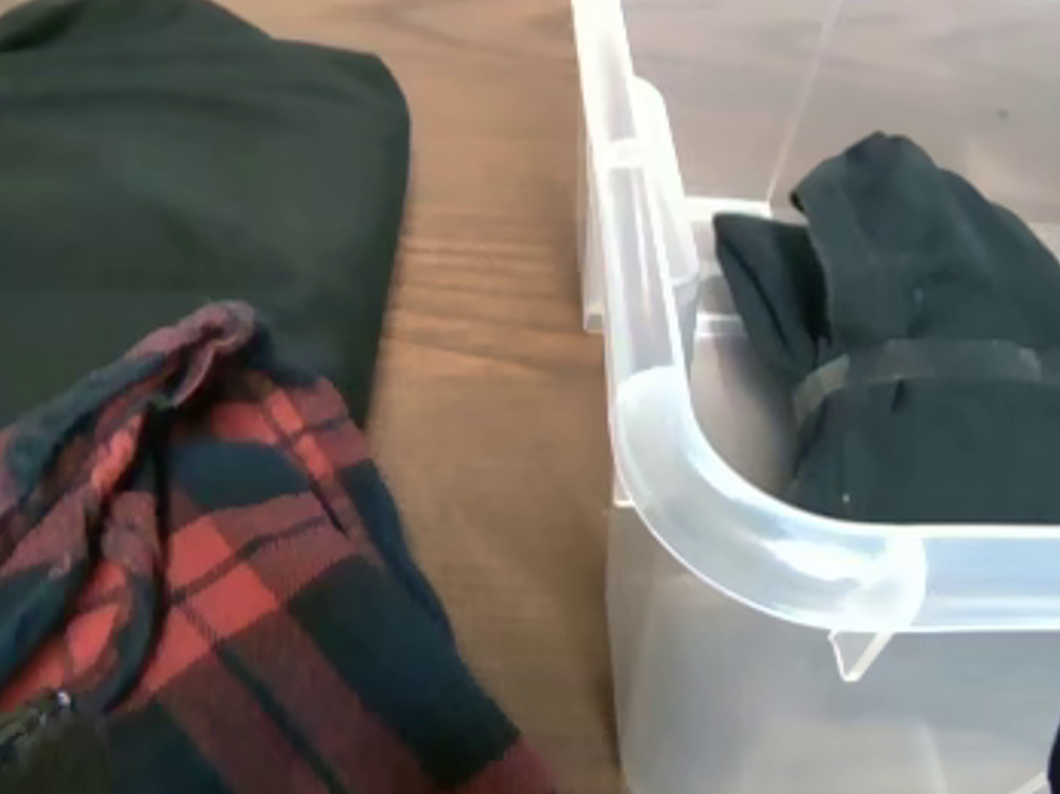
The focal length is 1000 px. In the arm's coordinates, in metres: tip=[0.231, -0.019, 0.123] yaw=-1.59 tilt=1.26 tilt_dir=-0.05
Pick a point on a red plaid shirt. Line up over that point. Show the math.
Red plaid shirt: pixel (148, 560)
Going straight down, the gripper lands: below the image
Gap right in the image ≈ -0.072 m
Gap up in the image ≈ 0.069 m
Image right, in the arm's axes = (cos(yaw), sin(yaw)) = (cos(-1.59), sin(-1.59)) = (-0.019, -1.000)
Image up, in the arm's axes = (-sin(yaw), cos(yaw)) = (1.000, -0.019)
Move = gap right × image right + gap up × image up = -0.072 × (-0.019, -1.000) + 0.069 × (1.000, -0.019) = (0.070, 0.071) m
New position = tip + move = (0.231, -0.019) + (0.070, 0.071) = (0.301, 0.052) m
Distance to move = √(0.070² + 0.071²) = 0.100 m
Lined up already (within 0.02 m)? 0.100 ≥ 0.02, so no
